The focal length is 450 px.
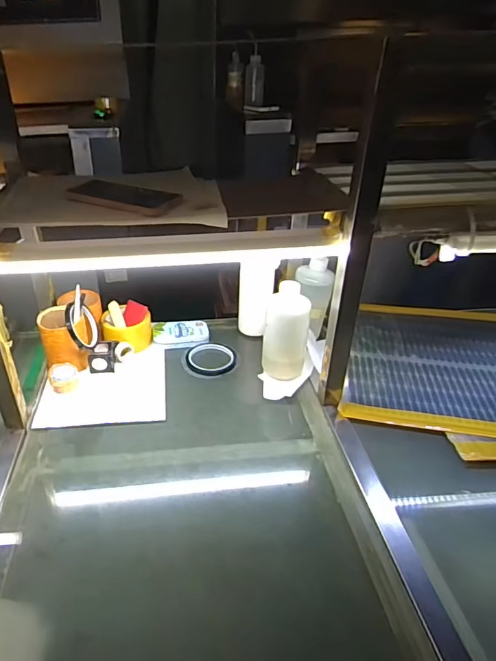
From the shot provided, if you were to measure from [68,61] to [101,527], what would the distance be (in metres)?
2.285

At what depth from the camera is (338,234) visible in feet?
2.082

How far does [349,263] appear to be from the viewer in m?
0.626

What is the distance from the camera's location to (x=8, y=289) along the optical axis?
0.871 metres

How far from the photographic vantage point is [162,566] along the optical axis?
503 mm

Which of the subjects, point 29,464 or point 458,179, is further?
point 458,179

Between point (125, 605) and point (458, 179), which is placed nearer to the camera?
point (125, 605)

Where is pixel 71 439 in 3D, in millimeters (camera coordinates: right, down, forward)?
(-277, 171, 656)

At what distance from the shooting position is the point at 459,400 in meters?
1.194

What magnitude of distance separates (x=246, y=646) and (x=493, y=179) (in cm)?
76.3

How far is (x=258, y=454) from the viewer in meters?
0.654

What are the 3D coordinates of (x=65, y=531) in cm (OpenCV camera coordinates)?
(-22.9, 25.1, 52.2)

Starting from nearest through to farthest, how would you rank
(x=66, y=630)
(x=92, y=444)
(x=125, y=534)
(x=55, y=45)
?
(x=66, y=630) < (x=125, y=534) < (x=92, y=444) < (x=55, y=45)

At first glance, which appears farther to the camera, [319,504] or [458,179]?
[458,179]

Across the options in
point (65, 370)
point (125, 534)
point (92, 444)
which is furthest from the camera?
point (65, 370)

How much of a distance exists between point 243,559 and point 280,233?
42.8 cm

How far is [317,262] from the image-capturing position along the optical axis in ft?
2.801

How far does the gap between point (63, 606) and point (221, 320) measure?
0.611 meters

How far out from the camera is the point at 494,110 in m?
1.870

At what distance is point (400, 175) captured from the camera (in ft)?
2.767

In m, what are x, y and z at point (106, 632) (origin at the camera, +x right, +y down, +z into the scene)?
(-0.148, 0.313, 0.440)

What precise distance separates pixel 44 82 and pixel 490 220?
227.9 cm

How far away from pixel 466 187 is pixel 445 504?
55.1 centimetres
